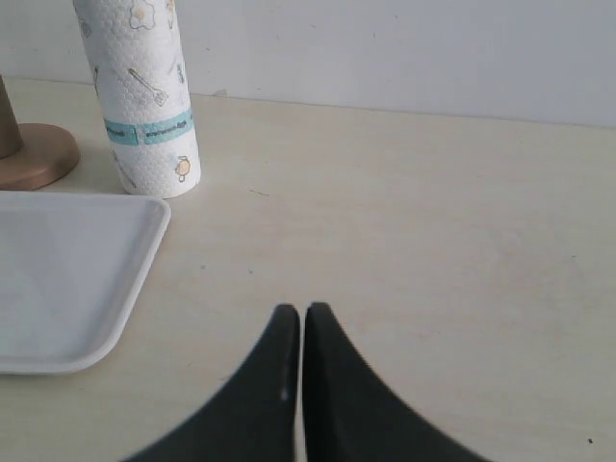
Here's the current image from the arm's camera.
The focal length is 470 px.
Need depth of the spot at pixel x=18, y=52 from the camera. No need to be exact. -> 70 cm.
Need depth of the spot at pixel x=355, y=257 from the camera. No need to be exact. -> 40 cm.
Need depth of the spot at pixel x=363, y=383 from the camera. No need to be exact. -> 8 cm.
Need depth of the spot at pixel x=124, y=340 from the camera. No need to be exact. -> 33 cm.
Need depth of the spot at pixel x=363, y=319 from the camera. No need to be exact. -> 35 cm.
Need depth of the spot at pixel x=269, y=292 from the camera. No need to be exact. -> 37 cm.
